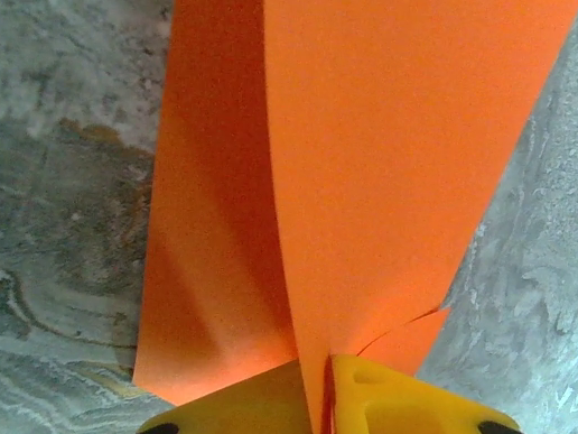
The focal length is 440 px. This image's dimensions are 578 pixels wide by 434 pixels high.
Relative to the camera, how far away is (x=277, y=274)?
8.6cm

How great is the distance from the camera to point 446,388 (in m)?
0.188

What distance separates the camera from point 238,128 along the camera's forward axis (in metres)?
0.069

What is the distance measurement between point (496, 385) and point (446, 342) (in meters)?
0.092

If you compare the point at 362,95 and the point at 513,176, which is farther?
the point at 513,176

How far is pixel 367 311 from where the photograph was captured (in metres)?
0.112

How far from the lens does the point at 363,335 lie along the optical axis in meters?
0.115

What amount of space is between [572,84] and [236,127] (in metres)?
0.114

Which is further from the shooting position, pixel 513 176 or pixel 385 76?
pixel 513 176

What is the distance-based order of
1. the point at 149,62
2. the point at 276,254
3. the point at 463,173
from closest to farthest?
the point at 149,62, the point at 276,254, the point at 463,173

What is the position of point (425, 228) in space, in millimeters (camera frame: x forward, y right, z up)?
(111, 35, -3)

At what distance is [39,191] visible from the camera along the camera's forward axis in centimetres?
6.3

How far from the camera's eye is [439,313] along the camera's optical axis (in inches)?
5.74

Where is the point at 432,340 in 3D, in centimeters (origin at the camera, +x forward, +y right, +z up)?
(15.5, 5.2, -4.4)

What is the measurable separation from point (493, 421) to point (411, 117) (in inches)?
2.24

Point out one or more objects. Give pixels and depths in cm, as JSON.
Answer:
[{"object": "orange paper", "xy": [404, 112], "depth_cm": 8.7}]

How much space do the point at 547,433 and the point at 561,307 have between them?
23.7cm

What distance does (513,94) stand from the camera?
10.7cm
